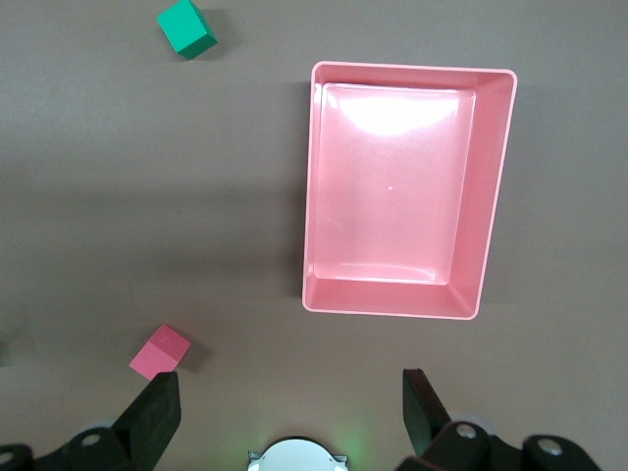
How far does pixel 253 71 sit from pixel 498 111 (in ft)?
1.10

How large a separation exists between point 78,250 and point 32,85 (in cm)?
25.6

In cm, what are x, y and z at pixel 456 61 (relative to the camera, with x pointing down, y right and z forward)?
(-24.5, 19.5, 52.4)

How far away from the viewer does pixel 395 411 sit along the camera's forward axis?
26.92 inches

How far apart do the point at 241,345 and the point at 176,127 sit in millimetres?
374

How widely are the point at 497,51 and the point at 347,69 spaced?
22.4 centimetres

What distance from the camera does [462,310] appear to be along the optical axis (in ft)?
1.75

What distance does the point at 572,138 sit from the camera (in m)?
0.54

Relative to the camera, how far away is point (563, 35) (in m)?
0.51

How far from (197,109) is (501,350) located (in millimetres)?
627

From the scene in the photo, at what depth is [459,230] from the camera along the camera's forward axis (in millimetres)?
576

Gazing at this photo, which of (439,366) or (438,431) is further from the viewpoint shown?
(439,366)

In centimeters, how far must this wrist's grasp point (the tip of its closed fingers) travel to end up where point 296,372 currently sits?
53.7

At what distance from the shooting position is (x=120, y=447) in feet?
0.33

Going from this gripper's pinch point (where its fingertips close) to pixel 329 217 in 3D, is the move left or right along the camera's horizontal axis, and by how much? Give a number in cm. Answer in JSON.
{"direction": "right", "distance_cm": 3.1}

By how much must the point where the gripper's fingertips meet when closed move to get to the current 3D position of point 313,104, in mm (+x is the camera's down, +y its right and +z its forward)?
(-219, 8, 291)

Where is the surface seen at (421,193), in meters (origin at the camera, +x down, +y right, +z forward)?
(-0.065, 0.159, 0.574)

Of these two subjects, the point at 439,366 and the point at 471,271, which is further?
the point at 439,366

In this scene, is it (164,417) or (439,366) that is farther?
(439,366)

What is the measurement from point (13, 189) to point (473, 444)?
28.97 inches

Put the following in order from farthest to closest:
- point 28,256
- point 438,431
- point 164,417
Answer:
1. point 28,256
2. point 164,417
3. point 438,431

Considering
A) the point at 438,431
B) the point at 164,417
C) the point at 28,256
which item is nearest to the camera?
the point at 438,431

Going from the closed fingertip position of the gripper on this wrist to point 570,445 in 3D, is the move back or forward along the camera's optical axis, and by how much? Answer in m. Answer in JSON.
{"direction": "back", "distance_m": 0.070}

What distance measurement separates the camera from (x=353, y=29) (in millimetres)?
518

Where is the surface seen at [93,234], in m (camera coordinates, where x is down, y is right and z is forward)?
(-0.005, -0.362, 0.614)

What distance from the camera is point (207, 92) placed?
0.55 meters

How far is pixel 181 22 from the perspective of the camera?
480 millimetres
